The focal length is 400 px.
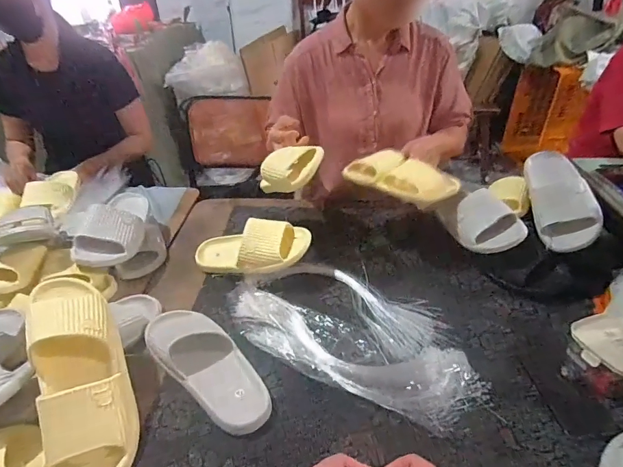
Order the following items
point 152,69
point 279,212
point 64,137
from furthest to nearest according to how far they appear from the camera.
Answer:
point 152,69
point 64,137
point 279,212

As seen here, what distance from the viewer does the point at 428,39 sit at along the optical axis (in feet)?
3.172

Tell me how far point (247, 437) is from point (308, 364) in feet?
0.459

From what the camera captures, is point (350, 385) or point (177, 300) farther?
point (177, 300)

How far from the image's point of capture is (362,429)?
55.7 centimetres

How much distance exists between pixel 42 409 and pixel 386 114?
0.928 meters

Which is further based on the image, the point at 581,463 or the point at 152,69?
the point at 152,69

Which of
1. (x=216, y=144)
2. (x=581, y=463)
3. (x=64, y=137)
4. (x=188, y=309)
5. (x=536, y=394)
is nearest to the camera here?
(x=581, y=463)

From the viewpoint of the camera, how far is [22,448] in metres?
0.505

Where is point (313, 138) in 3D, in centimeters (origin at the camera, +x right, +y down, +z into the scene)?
(0.5, -24.7, 104.6)

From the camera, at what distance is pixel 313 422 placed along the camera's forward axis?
22.34 inches

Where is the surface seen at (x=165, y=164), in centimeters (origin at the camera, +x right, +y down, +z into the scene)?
(-80.4, -37.8, 219.9)

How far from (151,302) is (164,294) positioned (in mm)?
37

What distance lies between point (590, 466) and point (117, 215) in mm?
875

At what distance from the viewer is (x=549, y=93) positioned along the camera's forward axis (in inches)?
96.40

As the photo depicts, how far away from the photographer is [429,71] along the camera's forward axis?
99.3cm

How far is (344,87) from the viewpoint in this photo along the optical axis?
0.990 meters

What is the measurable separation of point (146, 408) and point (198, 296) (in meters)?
0.248

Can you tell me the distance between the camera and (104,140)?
1.310 meters

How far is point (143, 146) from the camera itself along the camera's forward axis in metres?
1.313

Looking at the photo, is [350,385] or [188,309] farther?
[188,309]

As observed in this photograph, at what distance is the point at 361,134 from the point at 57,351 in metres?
0.786

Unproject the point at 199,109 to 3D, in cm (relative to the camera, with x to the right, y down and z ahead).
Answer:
(-67.8, -74.5, 242.1)
